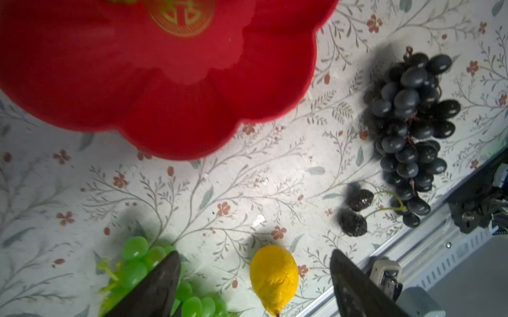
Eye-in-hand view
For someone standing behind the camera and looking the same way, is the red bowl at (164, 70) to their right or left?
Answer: Left.
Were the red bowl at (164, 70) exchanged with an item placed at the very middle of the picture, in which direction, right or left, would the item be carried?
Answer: Left.
